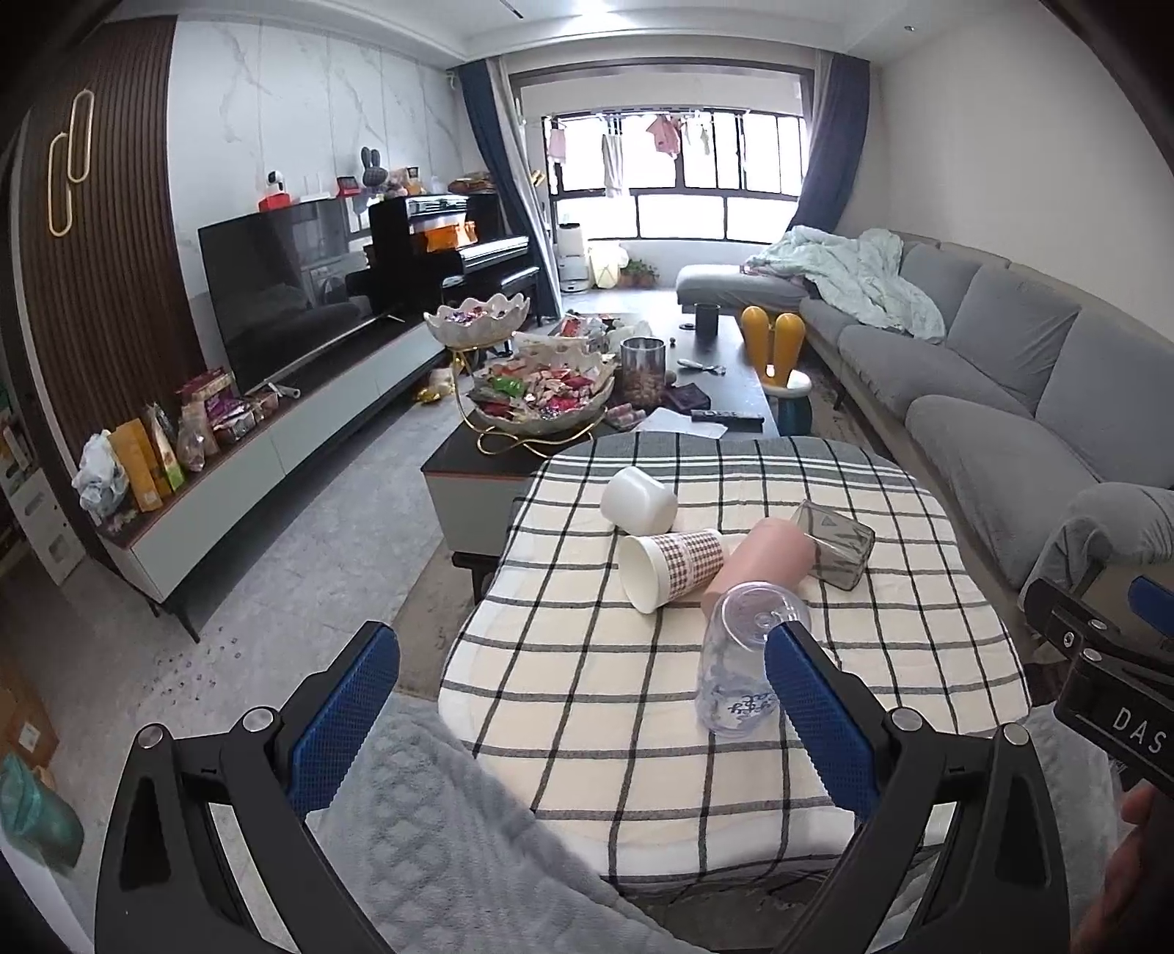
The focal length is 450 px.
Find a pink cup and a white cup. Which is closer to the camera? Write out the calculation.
Pink cup: pixel (776, 551), depth ~ 37.7 cm
White cup: pixel (633, 501), depth ~ 47.0 cm
Depths: 37.7 < 47.0
Answer: pink cup
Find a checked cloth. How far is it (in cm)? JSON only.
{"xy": [564, 690], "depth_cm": 35.3}
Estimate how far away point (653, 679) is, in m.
0.356
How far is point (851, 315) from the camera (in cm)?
164.5
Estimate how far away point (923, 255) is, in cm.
167.3
